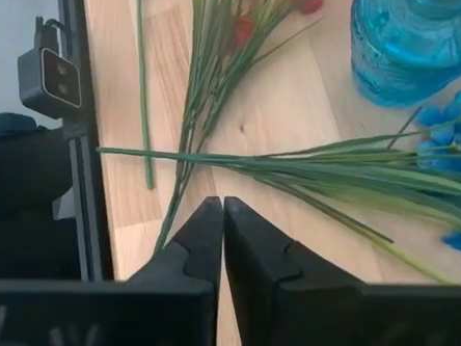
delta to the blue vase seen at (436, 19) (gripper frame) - 0.098 m right, 0.060 m up, 0.062 m forward
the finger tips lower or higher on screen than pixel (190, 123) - lower
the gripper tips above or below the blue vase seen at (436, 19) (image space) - below
